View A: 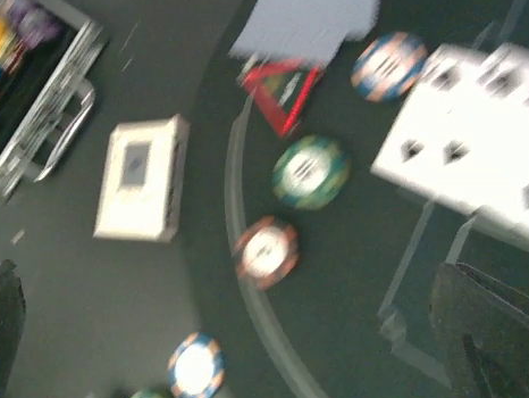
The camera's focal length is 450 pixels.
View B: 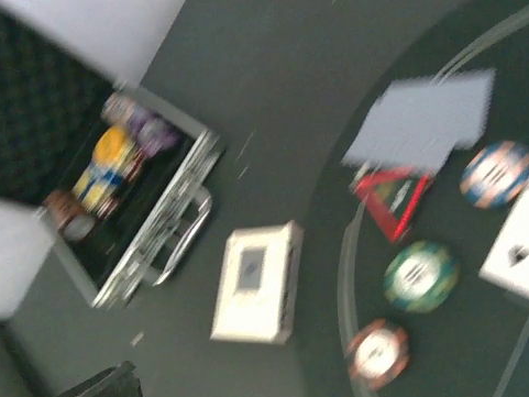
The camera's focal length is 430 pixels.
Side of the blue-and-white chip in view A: right.
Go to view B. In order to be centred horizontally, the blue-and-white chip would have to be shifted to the left.
